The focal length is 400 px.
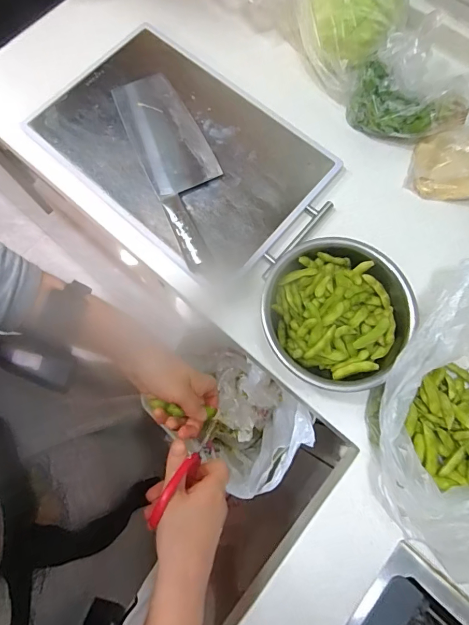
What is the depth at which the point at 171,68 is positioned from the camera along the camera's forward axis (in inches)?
23.61

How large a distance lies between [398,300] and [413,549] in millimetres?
288

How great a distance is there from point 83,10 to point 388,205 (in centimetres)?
63.5

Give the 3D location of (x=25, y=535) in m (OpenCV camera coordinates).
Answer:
(-0.158, 0.165, 0.315)

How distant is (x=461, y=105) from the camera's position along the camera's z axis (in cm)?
59.1

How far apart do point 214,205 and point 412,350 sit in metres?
0.31

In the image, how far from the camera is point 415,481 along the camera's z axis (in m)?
0.46

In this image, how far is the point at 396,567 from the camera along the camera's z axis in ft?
1.66

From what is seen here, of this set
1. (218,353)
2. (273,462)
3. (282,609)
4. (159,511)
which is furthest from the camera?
(218,353)

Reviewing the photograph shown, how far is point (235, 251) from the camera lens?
1.776 feet

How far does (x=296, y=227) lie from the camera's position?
0.56 m

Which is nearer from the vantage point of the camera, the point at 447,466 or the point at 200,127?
the point at 447,466

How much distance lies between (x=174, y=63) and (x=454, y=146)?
0.44 m

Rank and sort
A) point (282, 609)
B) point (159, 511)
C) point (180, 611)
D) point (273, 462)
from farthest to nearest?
1. point (273, 462)
2. point (282, 609)
3. point (159, 511)
4. point (180, 611)

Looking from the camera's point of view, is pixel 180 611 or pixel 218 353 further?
pixel 218 353

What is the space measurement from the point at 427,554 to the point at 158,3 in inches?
36.52

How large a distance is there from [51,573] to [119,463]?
0.13 m

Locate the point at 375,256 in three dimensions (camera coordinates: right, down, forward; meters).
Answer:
(0.172, -0.073, 0.494)

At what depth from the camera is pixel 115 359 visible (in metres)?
0.40

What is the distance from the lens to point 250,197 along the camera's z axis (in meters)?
0.56

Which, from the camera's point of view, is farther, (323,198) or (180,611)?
(323,198)

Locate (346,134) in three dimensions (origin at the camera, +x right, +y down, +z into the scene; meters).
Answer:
(0.178, -0.288, 0.617)

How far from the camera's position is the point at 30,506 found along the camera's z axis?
1.067 feet
